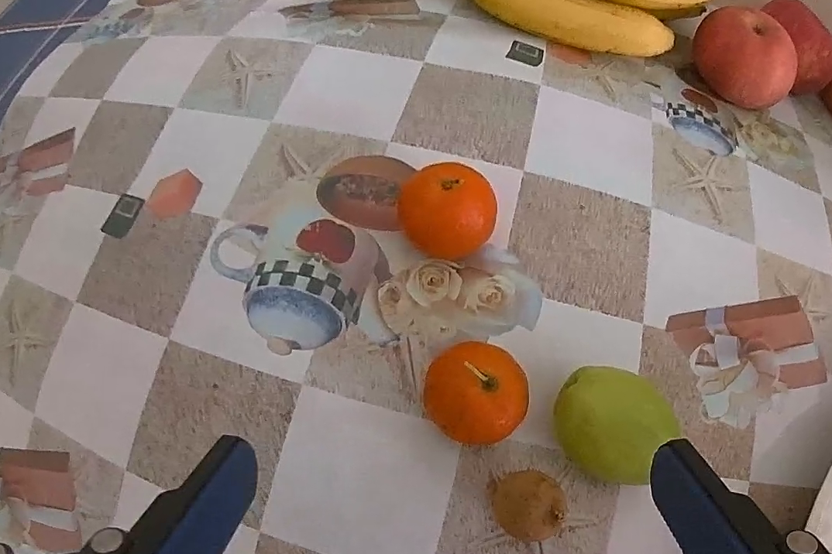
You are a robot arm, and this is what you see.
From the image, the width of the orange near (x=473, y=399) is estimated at 3.6 cm.
